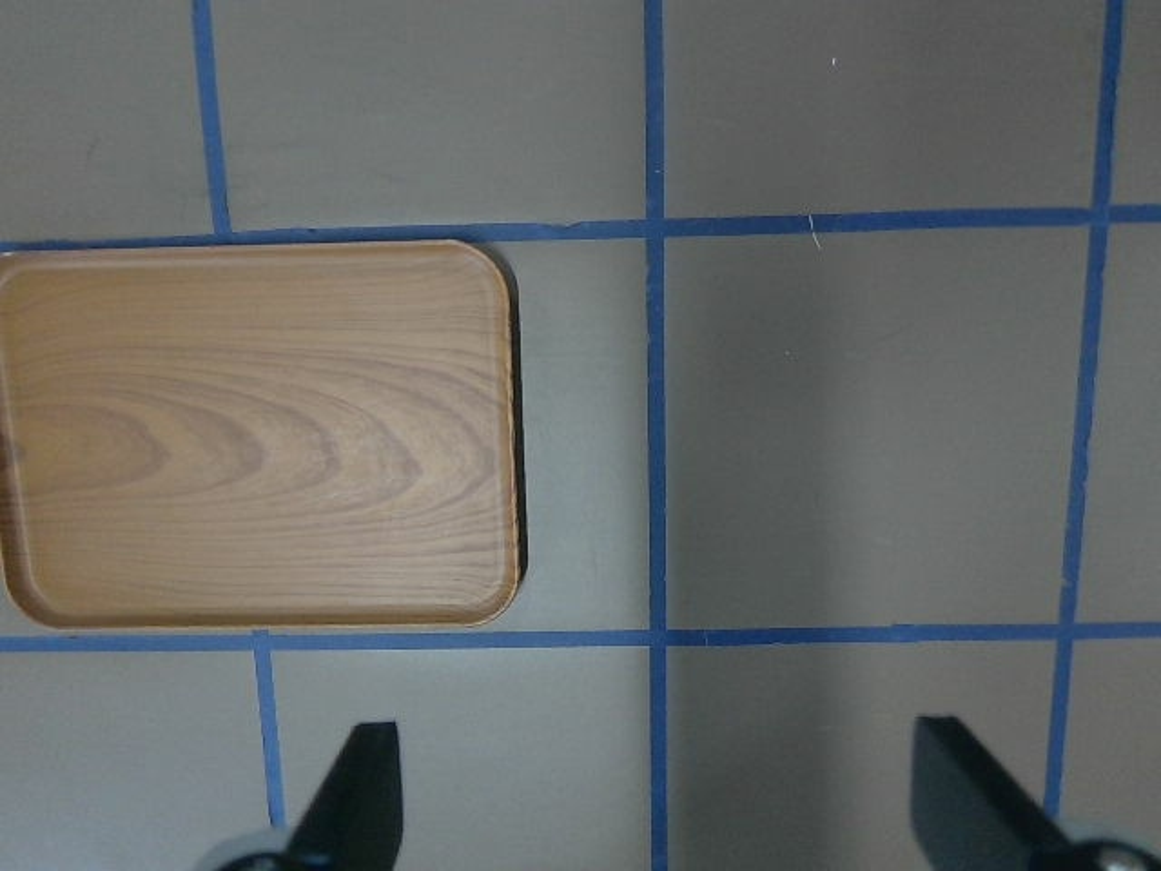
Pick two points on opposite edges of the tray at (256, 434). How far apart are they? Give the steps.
Real size ≈ 22.5 cm
Opposite edges: (257, 247), (262, 625)
Apparent size = √((262 - 257)² + (625 - 247)²) = 378 px
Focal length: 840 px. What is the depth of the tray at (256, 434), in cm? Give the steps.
Depth = focal length × real size / apparent size = 840 × 22.5 / 378 = 50.0 cm
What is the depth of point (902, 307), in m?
0.469
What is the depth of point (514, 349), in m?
0.478
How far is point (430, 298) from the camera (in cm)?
47.4
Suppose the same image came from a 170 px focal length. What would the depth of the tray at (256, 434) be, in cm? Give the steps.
Depth = focal length × real size / apparent size = 170 × 22.5 / 378 = 10.1 cm
